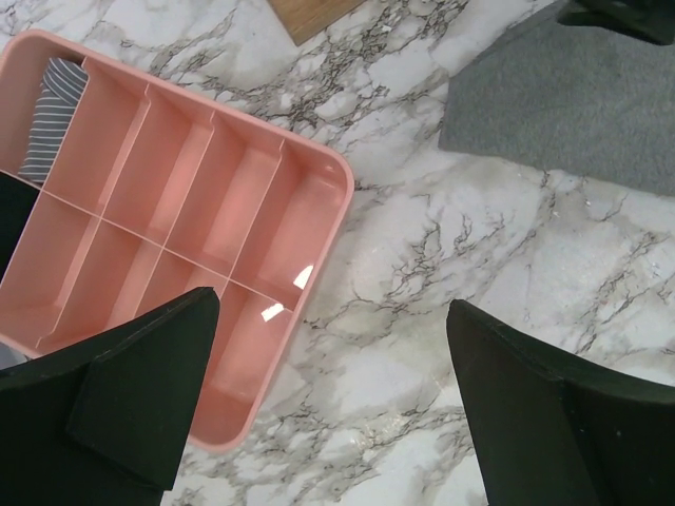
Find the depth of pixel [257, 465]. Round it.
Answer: About 38 cm.
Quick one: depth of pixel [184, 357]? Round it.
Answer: About 12 cm from the camera.
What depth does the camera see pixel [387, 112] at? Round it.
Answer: Maybe 37 cm.
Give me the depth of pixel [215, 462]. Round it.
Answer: Looks like 38 cm.
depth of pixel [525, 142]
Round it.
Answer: Looks like 36 cm.
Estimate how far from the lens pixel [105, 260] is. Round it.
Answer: Somewhere near 36 cm.
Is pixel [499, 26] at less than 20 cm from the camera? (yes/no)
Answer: No
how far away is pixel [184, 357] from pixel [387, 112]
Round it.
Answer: Somewhere around 31 cm.
